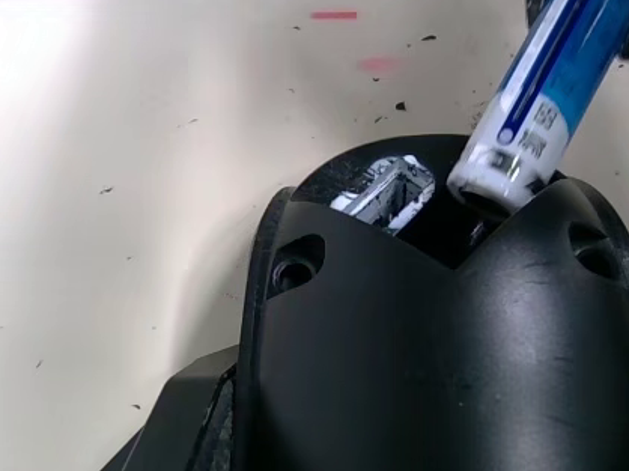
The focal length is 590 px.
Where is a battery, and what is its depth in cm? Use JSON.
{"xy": [512, 154], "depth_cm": 9.1}
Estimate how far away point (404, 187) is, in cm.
9.1
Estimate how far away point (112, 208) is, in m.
0.126
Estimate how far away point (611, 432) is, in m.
0.073
